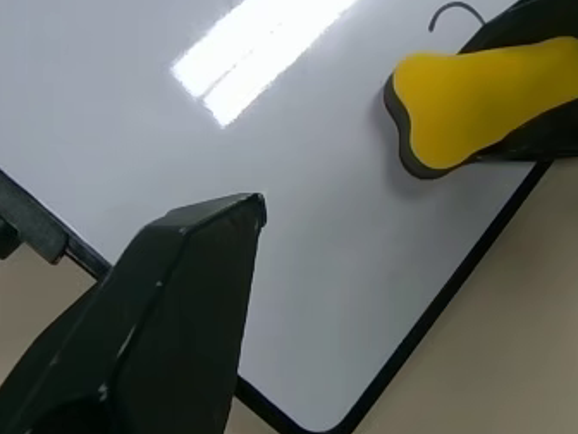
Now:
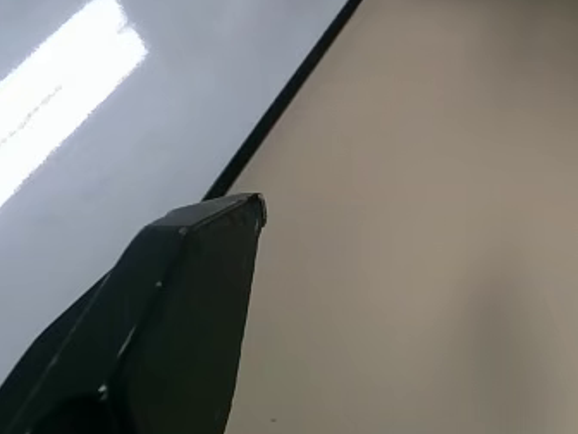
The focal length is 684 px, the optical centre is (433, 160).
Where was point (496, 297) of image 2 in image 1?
out of view
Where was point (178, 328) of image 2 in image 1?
on the gripper
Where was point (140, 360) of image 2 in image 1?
on the gripper
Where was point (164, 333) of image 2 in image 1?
on the gripper
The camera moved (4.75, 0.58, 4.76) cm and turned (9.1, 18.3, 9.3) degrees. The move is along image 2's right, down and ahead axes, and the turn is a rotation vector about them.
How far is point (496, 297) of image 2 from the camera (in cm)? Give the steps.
Match in image 1: out of view, so can't triangulate
Estimated depth: about 21.5 cm
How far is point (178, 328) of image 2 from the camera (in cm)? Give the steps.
Match in image 1: it moves with the camera, so can't triangulate
Estimated depth: about 6.9 cm
